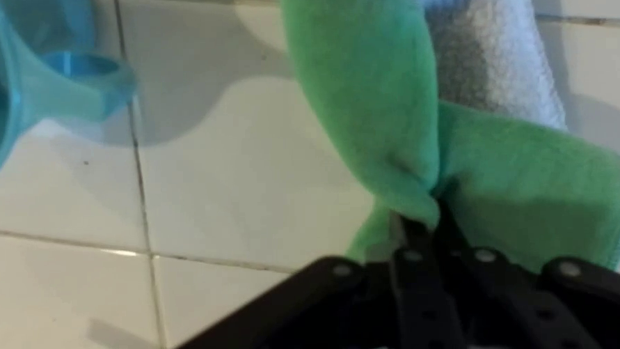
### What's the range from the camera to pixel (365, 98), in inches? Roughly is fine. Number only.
5

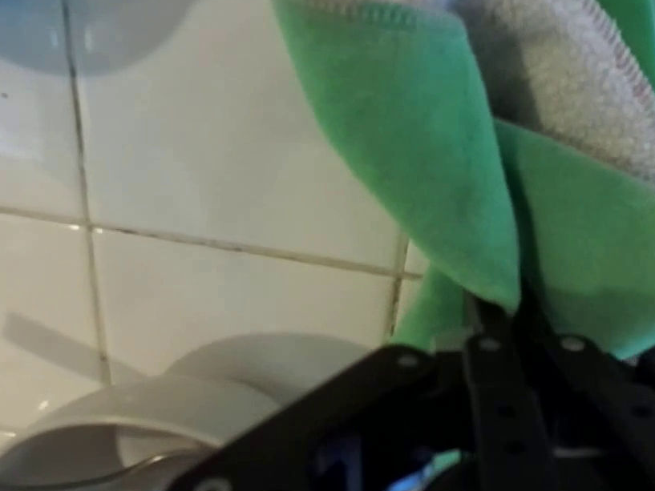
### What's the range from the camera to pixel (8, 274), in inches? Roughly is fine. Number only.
9

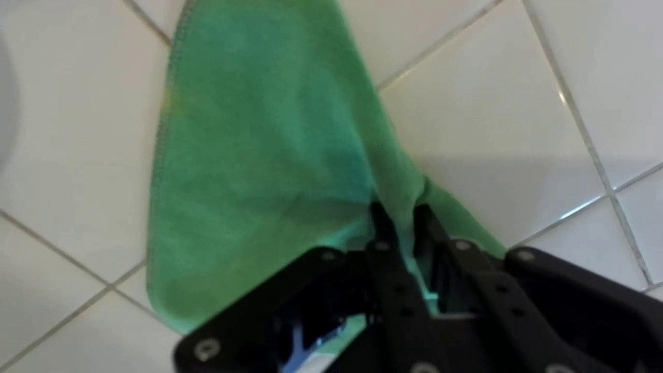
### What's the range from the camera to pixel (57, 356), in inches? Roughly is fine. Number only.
8

